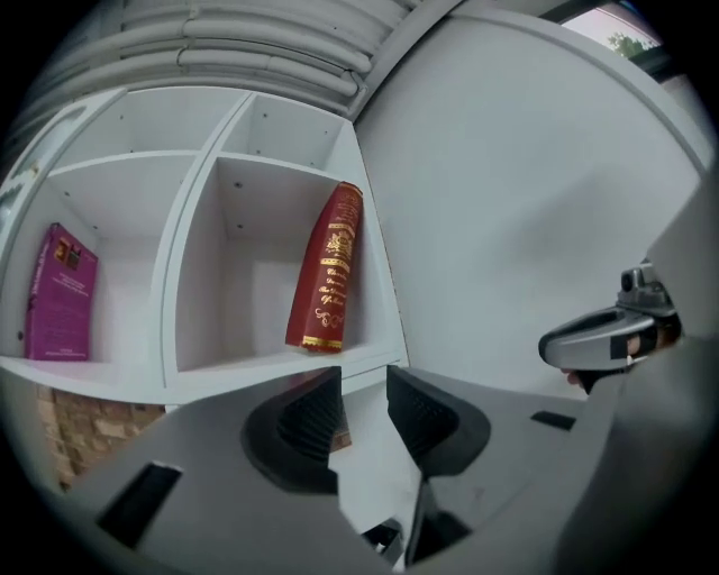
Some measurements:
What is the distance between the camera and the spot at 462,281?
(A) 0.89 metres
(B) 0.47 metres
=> B
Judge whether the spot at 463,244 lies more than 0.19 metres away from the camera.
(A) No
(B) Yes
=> B
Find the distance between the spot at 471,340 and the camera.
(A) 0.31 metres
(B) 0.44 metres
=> B
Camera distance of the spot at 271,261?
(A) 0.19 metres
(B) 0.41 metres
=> B
